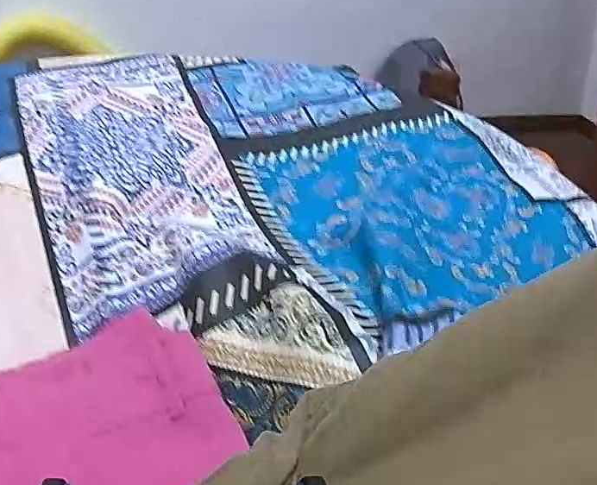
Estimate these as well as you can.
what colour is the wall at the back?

Pale grey

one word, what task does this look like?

Folding

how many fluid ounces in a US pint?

There are 16 US fluid ounces in a US pint.

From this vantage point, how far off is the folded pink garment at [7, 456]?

Looks like 24.3 centimetres.

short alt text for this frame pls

Clothes on a patterned patchwork bedspread

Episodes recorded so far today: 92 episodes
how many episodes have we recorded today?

We've recorded 92 episodes today.

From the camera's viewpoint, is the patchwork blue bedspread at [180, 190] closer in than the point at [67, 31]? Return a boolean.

true

